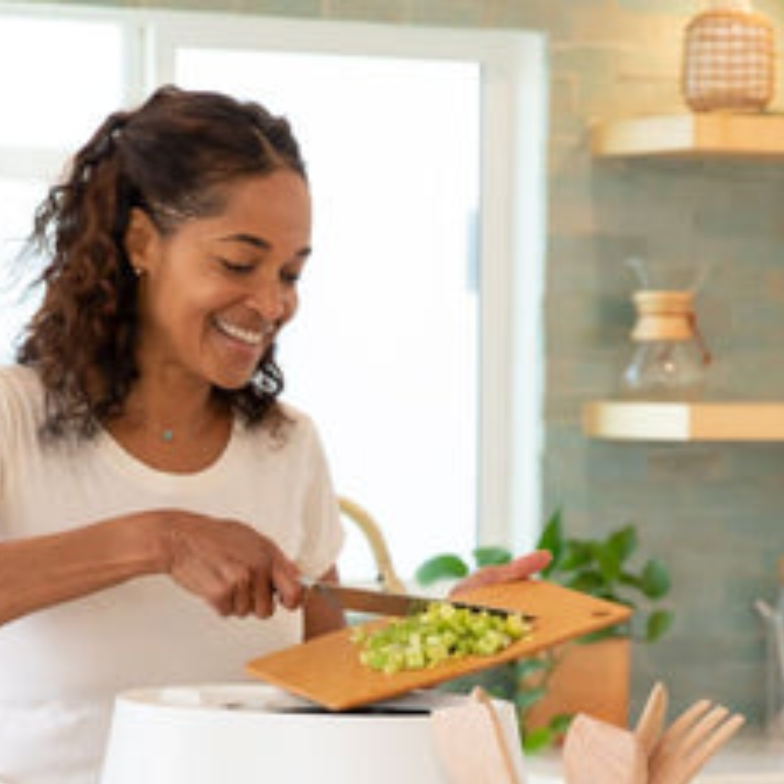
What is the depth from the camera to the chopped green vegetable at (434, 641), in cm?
216.4
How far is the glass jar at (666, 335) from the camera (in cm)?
450.8
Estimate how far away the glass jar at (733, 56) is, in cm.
441.8
